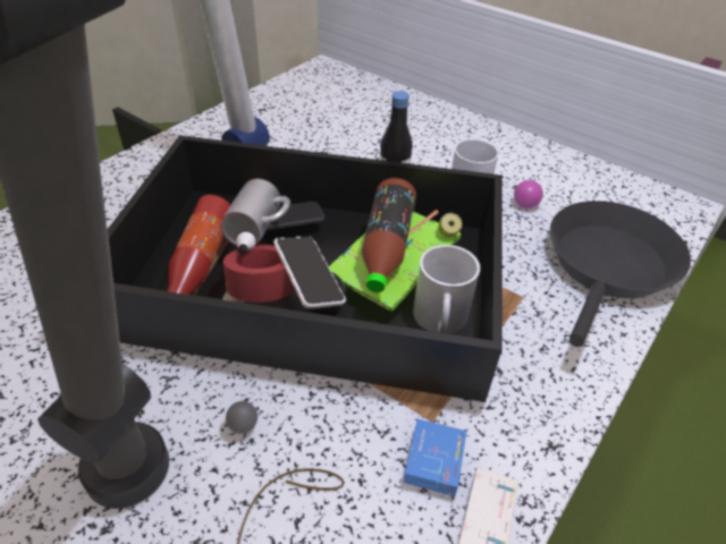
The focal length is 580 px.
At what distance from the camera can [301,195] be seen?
1126 millimetres

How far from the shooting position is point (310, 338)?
799 mm

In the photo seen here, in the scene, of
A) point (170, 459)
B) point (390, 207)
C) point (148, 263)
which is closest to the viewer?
point (170, 459)

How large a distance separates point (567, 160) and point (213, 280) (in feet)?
2.670

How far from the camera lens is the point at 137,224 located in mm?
959

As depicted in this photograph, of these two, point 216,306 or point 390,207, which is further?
point 390,207

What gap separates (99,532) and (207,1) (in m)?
0.797

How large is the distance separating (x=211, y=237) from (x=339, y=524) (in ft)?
1.581

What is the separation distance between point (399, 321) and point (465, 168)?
368 mm

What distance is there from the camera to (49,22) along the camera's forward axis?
277 mm

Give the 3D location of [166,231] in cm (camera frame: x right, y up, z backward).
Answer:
(-36.0, 7.4, -106.7)

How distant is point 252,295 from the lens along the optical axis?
2.885 ft

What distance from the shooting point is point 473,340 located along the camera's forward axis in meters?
0.757

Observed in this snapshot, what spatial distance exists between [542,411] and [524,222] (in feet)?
1.404

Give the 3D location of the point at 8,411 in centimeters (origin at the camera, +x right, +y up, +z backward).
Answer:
(-48.3, -19.1, -79.5)

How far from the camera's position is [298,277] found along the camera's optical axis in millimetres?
868

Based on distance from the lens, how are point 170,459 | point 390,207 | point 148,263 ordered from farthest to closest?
point 148,263 → point 390,207 → point 170,459

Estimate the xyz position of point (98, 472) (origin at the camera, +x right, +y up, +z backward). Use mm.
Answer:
(-318, -241, -701)

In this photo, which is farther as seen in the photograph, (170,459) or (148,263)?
(148,263)

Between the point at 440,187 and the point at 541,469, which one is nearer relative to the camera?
the point at 541,469

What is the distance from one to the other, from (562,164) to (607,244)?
268mm

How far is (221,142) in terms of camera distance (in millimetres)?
1079

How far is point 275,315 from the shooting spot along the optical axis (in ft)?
2.554
